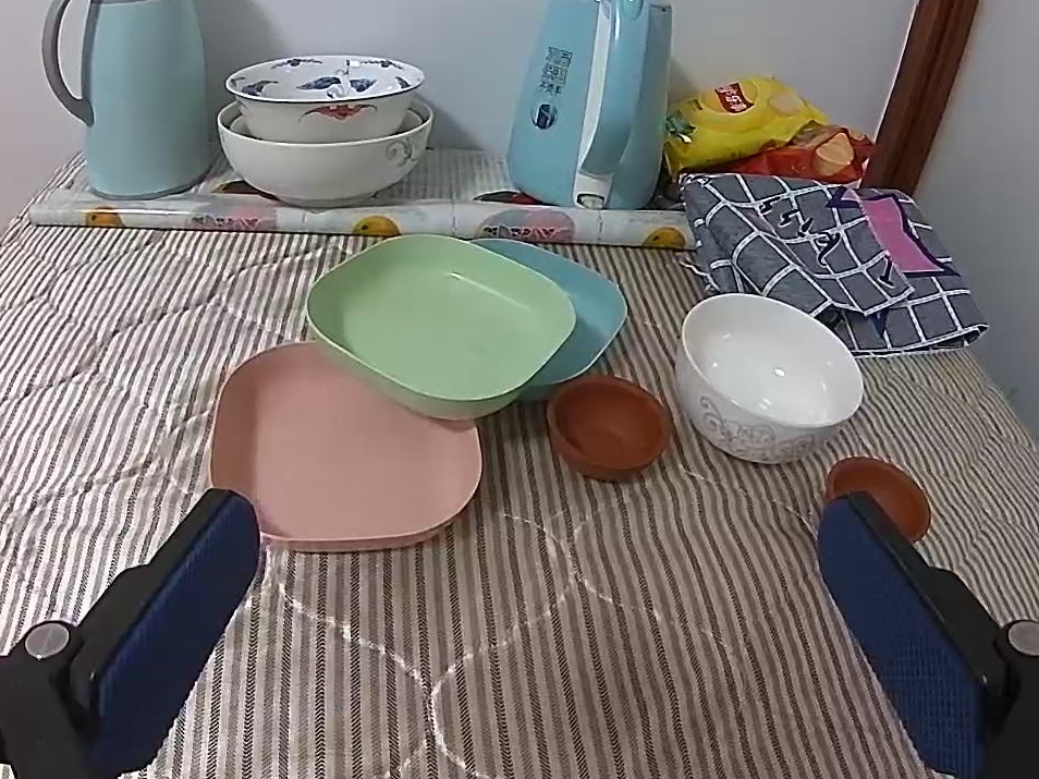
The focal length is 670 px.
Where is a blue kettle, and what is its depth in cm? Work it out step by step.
Pixel: (590, 120)
Edge pixels: (523, 89), (665, 103)
Span in the image = √((665 - 523)² + (103 - 89)²) = 143 px
True span ≈ 12.8 cm
Depth = focal length · true span / span in the image = 670 · 12.8 / 143 = 60.0 cm
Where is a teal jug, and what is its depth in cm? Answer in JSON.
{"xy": [143, 57], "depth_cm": 46.9}
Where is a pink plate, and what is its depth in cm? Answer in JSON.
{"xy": [335, 464], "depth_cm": 34.8}
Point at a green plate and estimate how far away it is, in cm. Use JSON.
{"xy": [444, 321], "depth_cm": 41.0}
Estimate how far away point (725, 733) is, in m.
0.26
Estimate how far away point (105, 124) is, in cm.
48.5
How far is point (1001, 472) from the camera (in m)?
0.41
